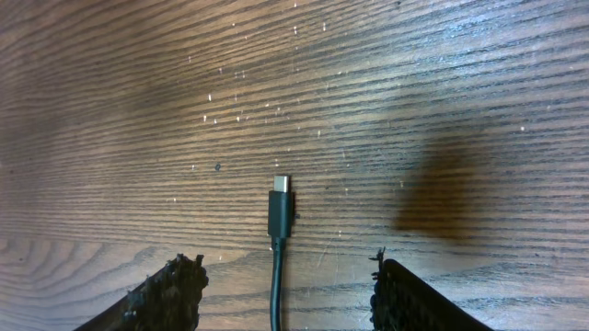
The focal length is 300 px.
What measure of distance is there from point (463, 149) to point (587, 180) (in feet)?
0.116

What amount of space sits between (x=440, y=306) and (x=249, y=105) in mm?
109

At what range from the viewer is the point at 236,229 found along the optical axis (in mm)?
152

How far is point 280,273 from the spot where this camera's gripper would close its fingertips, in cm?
4.9

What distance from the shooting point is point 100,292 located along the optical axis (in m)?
0.210

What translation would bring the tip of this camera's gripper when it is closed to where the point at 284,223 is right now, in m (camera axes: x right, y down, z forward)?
(-0.003, -0.009, 0.036)

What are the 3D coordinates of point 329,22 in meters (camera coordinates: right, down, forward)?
(0.015, -0.057, 0.119)

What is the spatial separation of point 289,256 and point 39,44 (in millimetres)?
223

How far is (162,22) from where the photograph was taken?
0.509ft

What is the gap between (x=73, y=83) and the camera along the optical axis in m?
0.193

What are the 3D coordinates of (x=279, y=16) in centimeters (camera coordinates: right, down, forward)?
(-0.5, -6.4, 12.8)

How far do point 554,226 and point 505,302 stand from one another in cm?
3.2

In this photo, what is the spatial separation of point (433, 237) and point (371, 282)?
3.3cm

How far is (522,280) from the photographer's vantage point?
0.103 meters

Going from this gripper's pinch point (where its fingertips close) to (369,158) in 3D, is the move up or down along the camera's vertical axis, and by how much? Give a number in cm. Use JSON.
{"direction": "up", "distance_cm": 3.7}

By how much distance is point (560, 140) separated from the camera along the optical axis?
94 millimetres

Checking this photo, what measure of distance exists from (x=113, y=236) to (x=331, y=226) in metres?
0.152

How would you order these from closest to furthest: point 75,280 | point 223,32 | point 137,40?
point 223,32
point 137,40
point 75,280

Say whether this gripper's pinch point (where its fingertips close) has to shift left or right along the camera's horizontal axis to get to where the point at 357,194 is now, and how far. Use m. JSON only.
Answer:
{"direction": "right", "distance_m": 0.027}

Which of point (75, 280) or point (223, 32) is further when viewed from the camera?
point (75, 280)

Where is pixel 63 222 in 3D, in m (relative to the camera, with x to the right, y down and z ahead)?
(-0.168, 0.043, 0.218)

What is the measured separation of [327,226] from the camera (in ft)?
0.430

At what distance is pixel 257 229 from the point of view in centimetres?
14.7

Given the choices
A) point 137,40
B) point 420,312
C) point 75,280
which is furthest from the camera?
point 75,280

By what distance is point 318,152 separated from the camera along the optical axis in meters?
0.128

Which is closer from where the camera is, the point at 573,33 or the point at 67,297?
the point at 573,33

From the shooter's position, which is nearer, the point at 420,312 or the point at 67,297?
the point at 420,312
